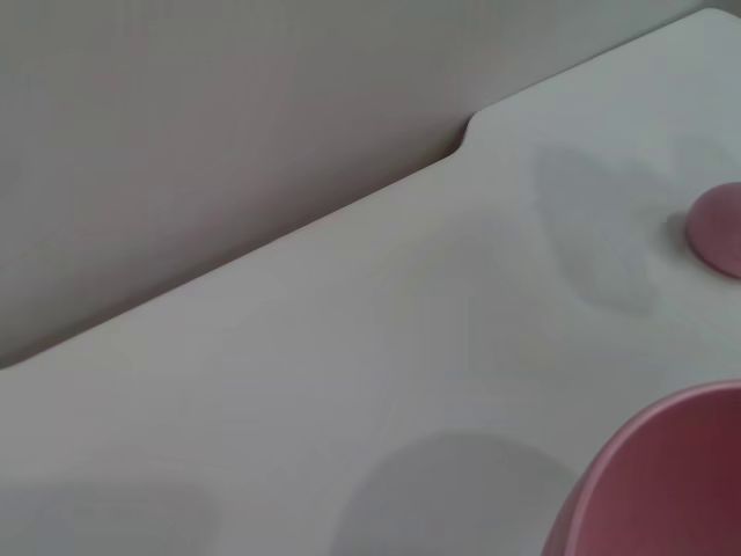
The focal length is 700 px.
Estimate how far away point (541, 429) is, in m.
0.362
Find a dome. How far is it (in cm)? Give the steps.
Location: (718, 227)
Edges: (712, 189), (712, 268)
Apparent span = 268 - 189 = 79 px
Real span ≈ 5.1 cm
Depth = focal length * real span / apparent span = 700 * 5.1 / 79 = 45.2 cm
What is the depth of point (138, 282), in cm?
38.2
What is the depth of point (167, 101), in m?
0.311
